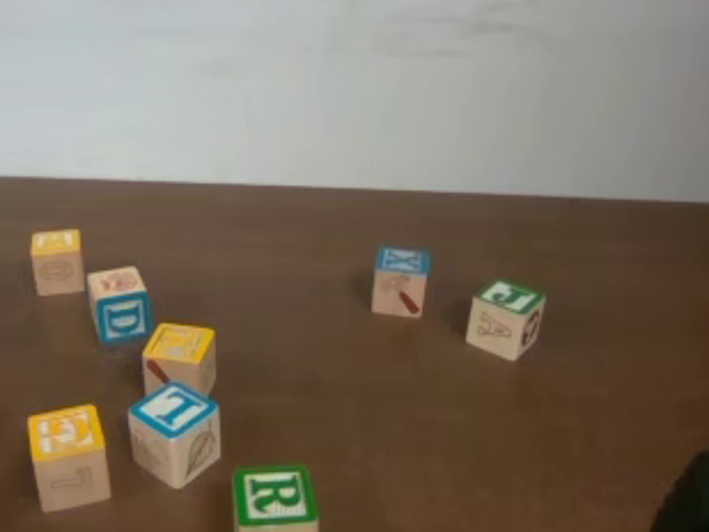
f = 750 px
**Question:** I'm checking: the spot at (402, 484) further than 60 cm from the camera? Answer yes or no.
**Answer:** no

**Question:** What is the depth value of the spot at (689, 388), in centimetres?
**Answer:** 43.1 cm from the camera.

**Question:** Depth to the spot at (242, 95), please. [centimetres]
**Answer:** Around 60.1 cm.

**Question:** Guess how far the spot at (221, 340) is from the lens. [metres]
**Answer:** The spot at (221, 340) sits about 0.430 m away.

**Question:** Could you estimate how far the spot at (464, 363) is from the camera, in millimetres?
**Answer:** About 432 mm from the camera.

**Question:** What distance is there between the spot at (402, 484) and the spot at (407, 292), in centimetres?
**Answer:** 14.8 cm

